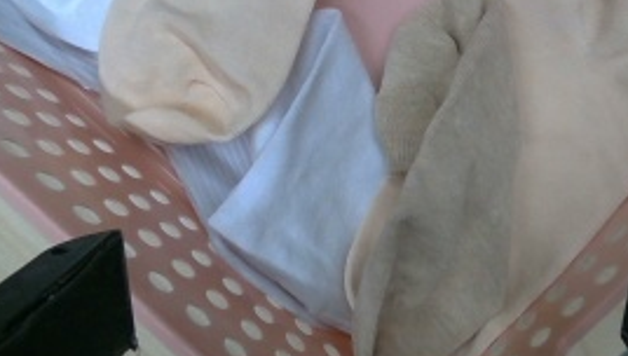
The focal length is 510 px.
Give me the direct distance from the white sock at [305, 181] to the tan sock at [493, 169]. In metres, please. 0.067 m.
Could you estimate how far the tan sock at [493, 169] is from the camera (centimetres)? 17.7 cm.
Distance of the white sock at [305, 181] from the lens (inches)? 7.4 in.
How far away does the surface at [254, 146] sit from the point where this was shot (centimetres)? 18.4 cm.
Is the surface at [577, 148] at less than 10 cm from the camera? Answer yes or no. No.
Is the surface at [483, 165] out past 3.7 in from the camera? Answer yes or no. Yes.
